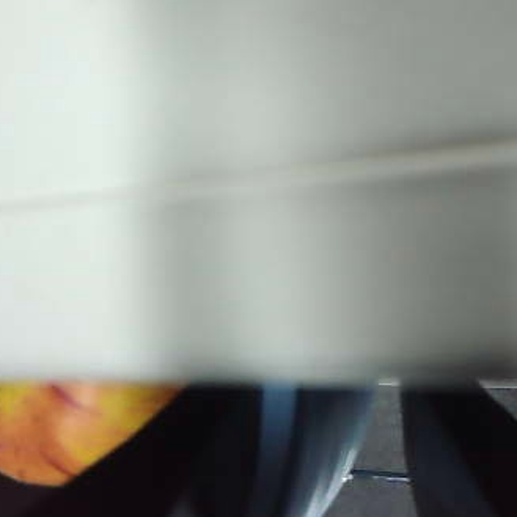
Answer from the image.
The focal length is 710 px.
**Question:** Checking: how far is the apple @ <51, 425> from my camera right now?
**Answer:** about 119 millimeters

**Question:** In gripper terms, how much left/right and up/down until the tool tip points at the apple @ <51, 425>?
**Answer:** left 47 millimeters, down 8 millimeters

